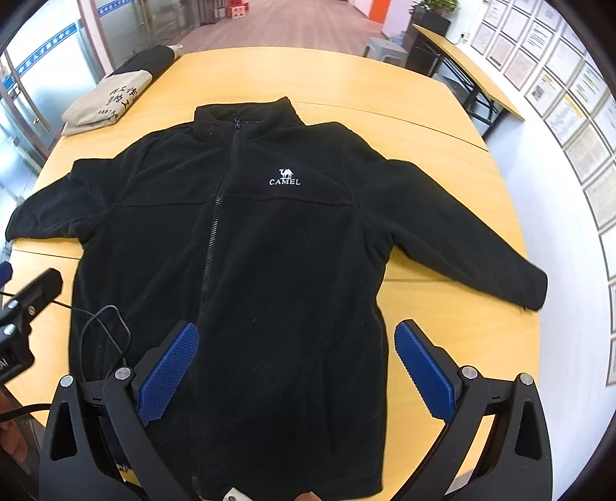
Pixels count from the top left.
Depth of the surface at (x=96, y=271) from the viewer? 11.3 in
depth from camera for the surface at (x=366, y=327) 11.6 in
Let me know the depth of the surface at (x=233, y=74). 19.6 in
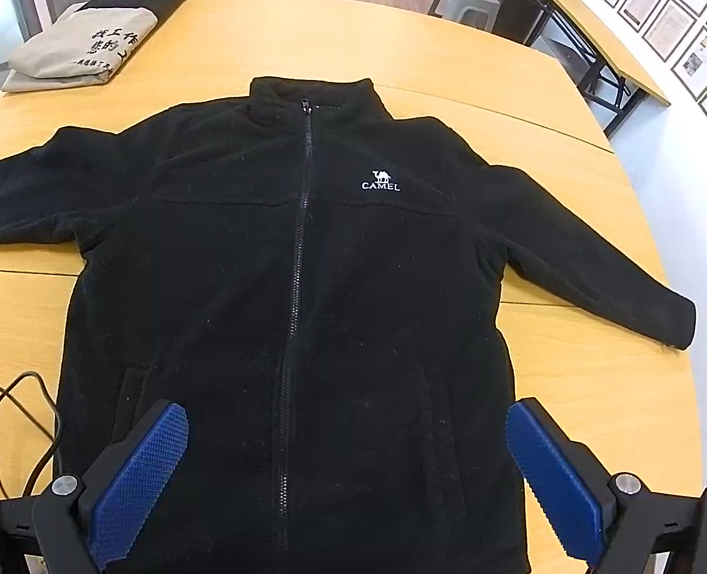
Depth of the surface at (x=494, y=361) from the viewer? 16.5 in
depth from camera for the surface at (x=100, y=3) 20.5 in
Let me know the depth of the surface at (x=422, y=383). 15.6 in
